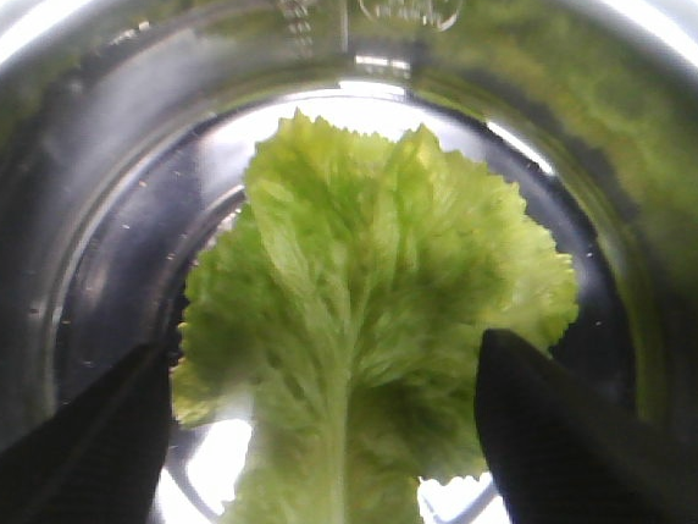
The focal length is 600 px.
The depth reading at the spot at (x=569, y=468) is 8.4 centimeters.
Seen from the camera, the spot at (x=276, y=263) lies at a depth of 12.9 centimeters.
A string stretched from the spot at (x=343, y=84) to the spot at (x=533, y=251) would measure 9.6 centimeters.
